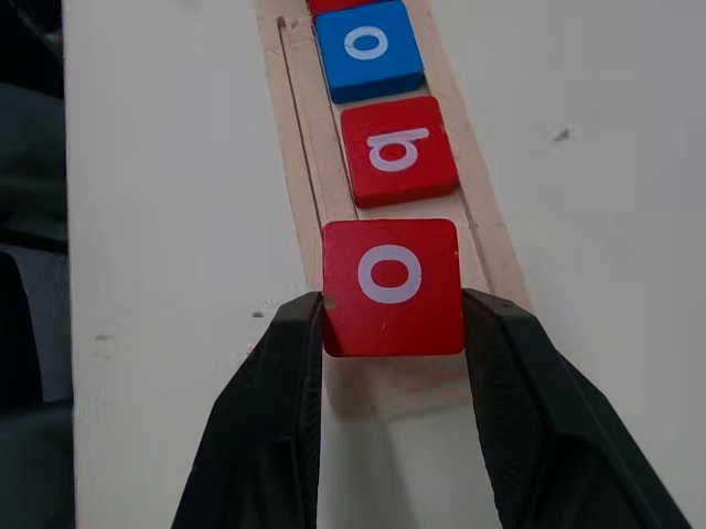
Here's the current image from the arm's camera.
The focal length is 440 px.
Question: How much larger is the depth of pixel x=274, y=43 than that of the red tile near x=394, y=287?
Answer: 6.9 centimeters.

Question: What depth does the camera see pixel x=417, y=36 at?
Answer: 15.7 centimeters.

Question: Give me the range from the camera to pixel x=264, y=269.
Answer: 14.7 centimeters.

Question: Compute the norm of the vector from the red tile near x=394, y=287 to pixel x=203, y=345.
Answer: 7.7 centimeters.

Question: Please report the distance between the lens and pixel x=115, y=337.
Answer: 14.5 centimeters.

